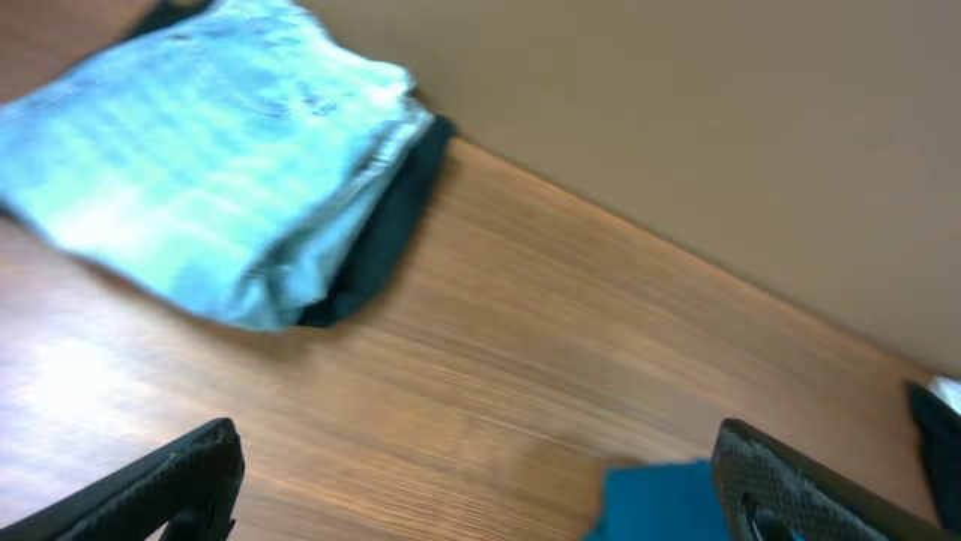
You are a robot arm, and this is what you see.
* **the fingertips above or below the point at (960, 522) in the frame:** above
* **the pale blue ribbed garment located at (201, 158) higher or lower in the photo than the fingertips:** higher
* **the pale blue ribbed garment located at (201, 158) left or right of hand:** left
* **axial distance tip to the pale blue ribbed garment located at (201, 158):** 28.1 centimeters
